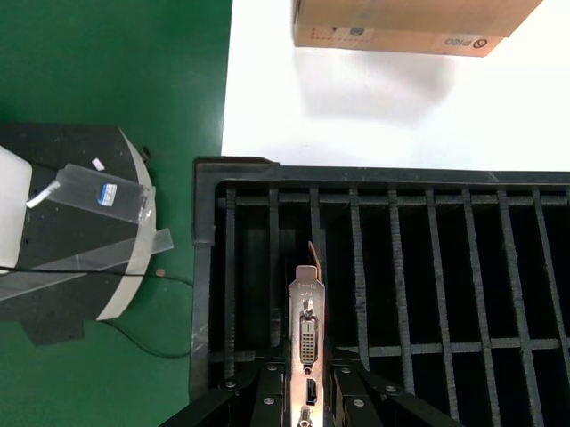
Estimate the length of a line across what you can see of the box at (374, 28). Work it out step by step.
Physical size ≈ 31.5 cm
Endpoints: (294, 28), (516, 28)
Size in the image = 516 - 294 = 222 px
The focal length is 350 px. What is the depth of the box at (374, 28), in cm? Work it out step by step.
Depth = focal length × physical size / size in the image = 350 × 31.5 / 222 = 49.7 cm
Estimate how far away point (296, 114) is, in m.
0.501
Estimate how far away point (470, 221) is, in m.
0.355
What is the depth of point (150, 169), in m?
1.157
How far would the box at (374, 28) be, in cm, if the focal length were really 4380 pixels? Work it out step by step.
Depth = focal length × physical size / size in the image = 4380 × 31.5 / 222 = 621.5 cm
